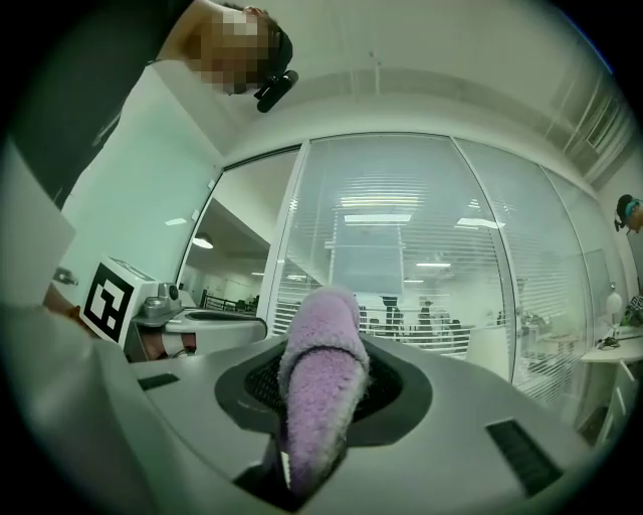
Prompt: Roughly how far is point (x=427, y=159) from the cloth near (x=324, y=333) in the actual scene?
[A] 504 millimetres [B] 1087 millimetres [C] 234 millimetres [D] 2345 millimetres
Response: B

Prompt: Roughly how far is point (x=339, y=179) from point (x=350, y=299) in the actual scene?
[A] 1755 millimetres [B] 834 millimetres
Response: B

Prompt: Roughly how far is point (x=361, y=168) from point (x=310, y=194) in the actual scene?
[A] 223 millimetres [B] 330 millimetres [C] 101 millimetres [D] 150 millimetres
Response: B

